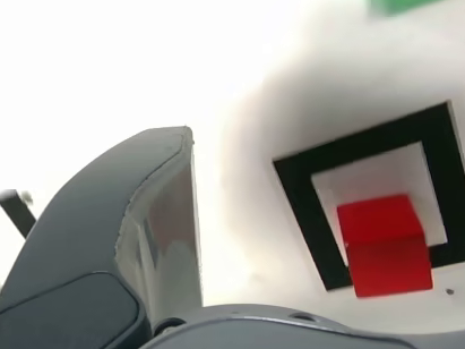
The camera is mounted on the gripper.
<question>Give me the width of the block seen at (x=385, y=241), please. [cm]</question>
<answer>A grasp on the block seen at (x=385, y=241) requires a jaw opening of about 3.9 centimetres.</answer>
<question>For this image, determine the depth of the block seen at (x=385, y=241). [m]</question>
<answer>In this image, the depth of the block seen at (x=385, y=241) is roughly 0.227 metres.</answer>
